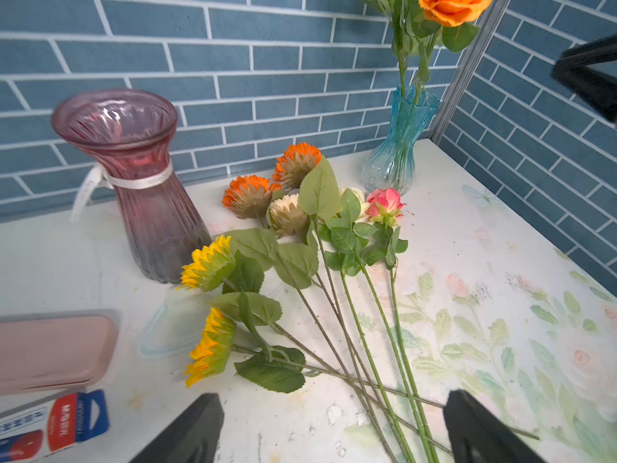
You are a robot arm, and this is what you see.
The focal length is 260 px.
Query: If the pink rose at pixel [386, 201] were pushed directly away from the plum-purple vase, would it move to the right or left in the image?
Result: Right
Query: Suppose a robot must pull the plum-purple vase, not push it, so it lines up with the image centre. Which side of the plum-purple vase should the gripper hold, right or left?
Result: Right
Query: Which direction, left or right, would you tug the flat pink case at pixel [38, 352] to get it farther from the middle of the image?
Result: Left
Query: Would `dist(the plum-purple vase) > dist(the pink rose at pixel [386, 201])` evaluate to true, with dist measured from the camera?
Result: No
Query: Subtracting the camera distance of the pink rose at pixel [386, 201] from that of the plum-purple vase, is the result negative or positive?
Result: Negative
